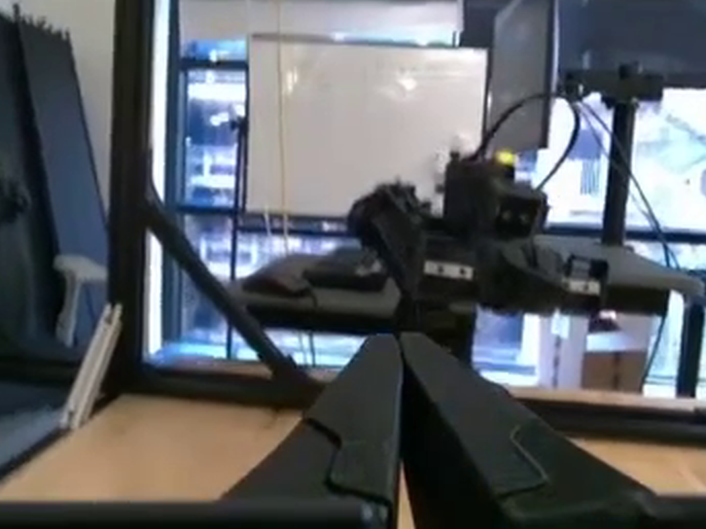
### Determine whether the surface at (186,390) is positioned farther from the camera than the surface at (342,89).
No

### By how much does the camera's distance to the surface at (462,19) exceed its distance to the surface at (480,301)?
2.89 meters

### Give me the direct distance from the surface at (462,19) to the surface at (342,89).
0.74 meters

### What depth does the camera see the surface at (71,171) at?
3.04 meters

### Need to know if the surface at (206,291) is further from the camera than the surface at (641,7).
No

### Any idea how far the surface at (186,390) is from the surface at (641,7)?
3.56 meters

